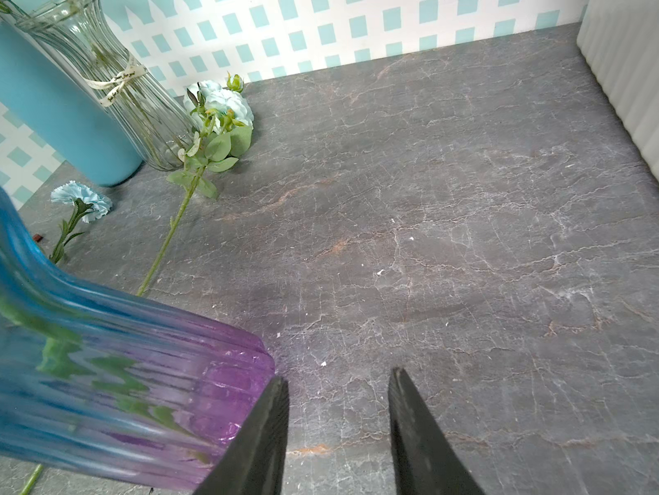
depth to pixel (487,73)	39.4 cm
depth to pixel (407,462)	7.4 cm
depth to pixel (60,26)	31.9 cm
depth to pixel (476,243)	26.6 cm
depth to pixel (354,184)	35.1 cm
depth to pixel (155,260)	37.5 cm
